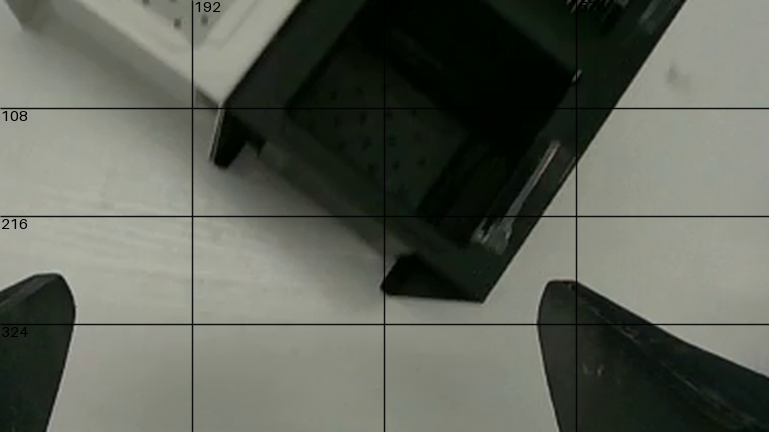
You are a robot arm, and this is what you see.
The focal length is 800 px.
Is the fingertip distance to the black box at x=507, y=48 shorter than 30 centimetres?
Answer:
yes
